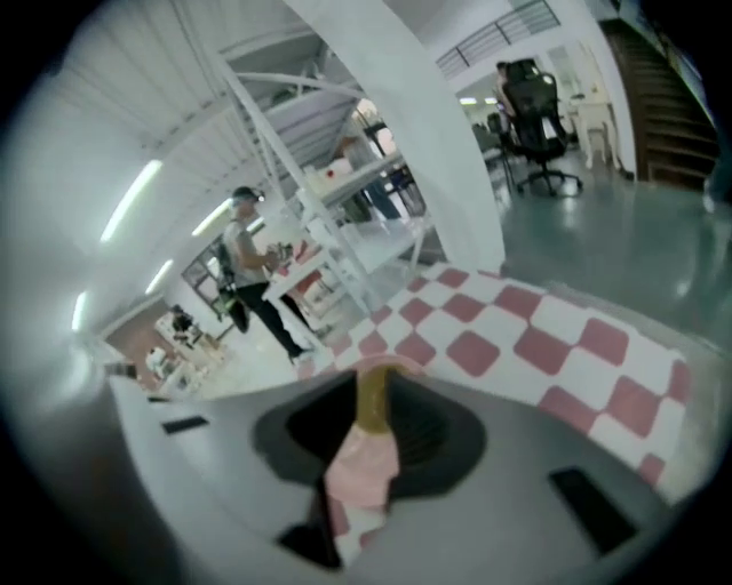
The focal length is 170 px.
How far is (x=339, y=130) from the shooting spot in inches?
38.74

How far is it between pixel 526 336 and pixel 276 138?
89.5 centimetres

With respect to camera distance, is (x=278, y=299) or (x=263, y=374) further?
(x=263, y=374)

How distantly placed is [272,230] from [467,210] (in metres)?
5.035

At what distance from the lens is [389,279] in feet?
5.490

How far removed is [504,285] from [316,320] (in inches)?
82.09

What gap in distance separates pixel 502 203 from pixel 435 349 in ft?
6.095

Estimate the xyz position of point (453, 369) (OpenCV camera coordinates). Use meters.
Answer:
(0.136, 0.140, 0.254)

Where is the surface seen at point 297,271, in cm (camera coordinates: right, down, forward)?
(-50.7, -10.2, 112.4)

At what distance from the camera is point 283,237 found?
14.696ft

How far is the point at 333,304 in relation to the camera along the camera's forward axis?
7.046 feet

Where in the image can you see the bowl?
(372,401)

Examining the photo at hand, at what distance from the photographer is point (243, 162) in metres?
2.505

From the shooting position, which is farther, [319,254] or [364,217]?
[364,217]

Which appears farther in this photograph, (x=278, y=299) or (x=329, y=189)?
(x=278, y=299)

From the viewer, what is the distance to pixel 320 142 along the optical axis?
102.1 cm

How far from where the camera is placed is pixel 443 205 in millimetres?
665

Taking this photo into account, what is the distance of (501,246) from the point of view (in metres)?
0.767
